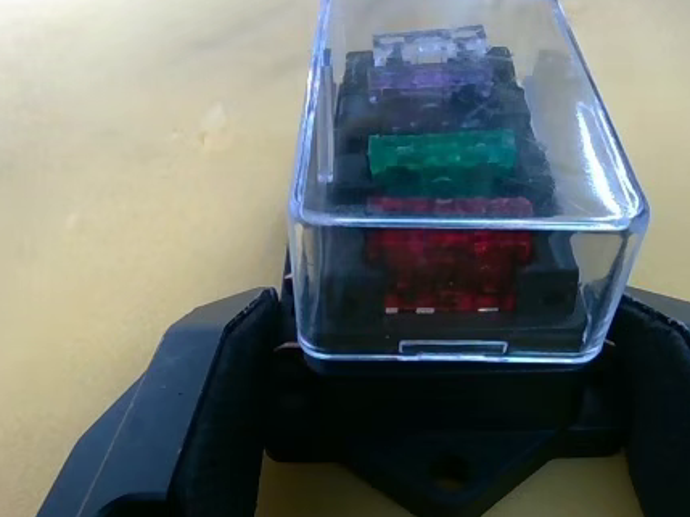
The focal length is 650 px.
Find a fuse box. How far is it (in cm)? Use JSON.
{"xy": [444, 339], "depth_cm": 7.9}
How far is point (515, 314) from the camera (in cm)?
7.7
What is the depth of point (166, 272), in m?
0.125
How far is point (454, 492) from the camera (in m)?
0.084
